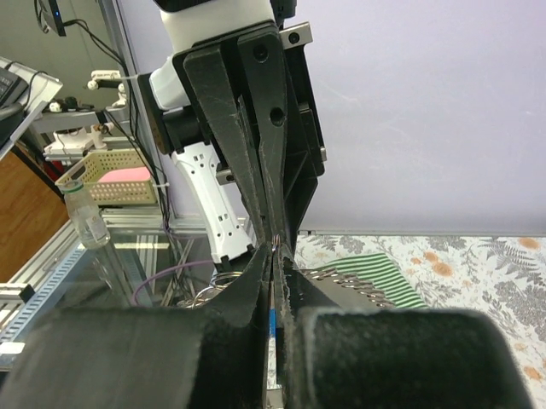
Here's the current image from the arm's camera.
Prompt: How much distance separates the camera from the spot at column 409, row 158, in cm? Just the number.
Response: 76.8

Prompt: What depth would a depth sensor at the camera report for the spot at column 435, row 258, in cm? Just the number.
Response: 73.4

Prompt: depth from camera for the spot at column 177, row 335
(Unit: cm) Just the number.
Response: 3.3

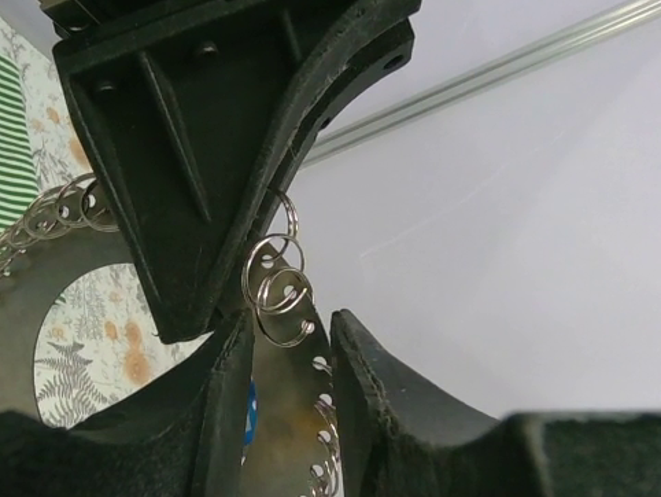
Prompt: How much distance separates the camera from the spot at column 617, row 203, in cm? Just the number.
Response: 76.7

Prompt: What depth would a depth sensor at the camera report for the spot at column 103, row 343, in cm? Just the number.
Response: 58.0

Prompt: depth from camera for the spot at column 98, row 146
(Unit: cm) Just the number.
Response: 14.3

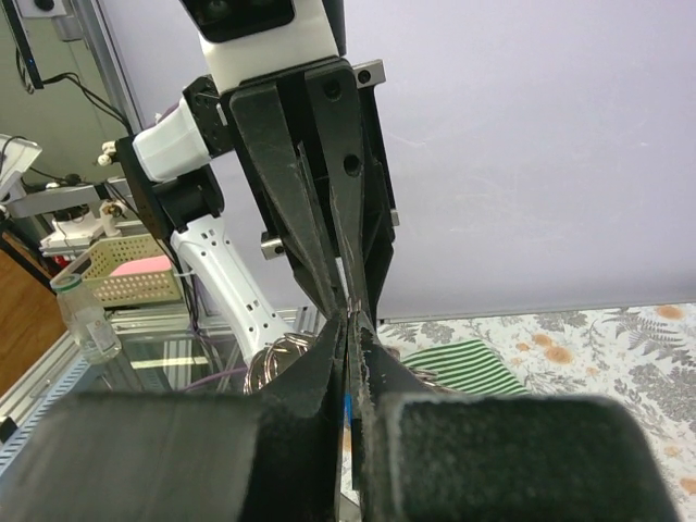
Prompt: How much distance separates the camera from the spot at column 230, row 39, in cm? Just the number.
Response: 18.0

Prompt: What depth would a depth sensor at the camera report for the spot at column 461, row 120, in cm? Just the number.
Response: 68.1

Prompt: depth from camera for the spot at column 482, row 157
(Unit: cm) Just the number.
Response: 71.0

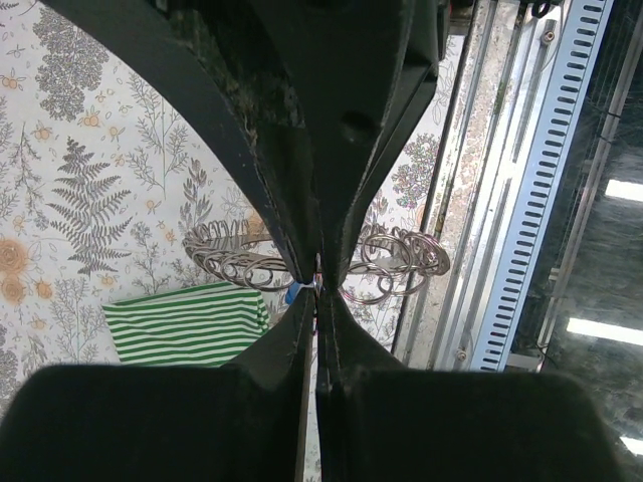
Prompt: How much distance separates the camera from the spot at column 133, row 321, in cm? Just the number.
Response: 45.1

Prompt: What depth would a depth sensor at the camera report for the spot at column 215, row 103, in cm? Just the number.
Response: 8.0

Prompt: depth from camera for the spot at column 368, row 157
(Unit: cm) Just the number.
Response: 8.4

